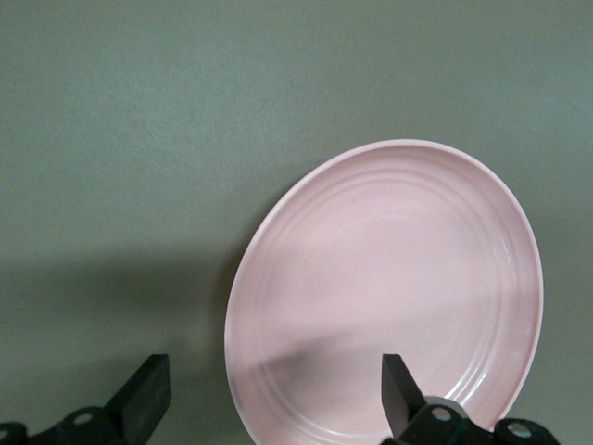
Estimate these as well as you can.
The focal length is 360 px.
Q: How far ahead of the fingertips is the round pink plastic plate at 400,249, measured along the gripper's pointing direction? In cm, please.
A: 5.6
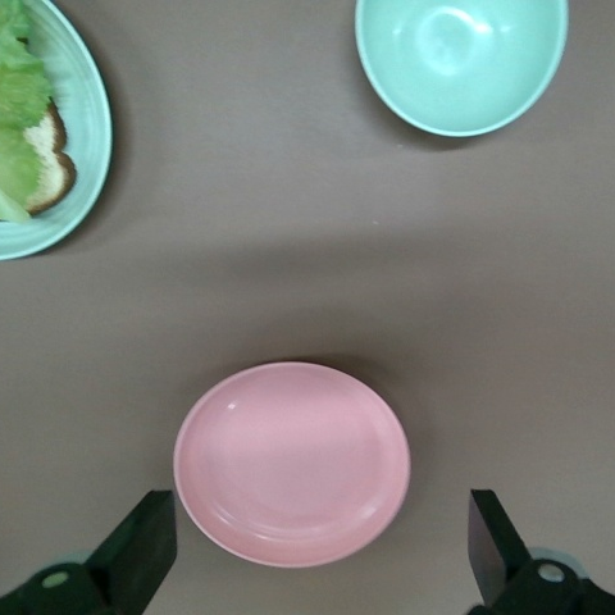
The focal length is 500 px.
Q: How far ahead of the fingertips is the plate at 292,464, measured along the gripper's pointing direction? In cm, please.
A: 27.6
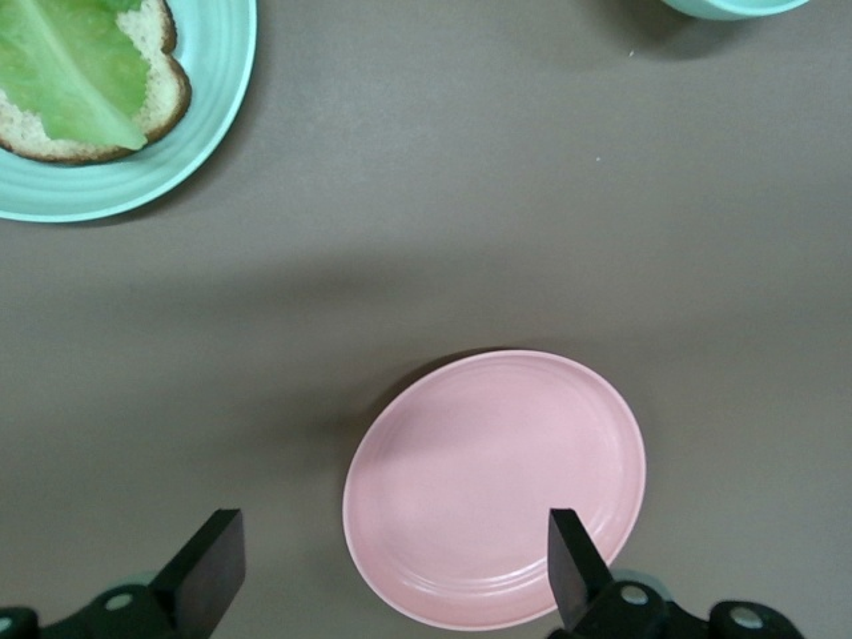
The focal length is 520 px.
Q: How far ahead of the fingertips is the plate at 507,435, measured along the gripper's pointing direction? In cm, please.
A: 17.4
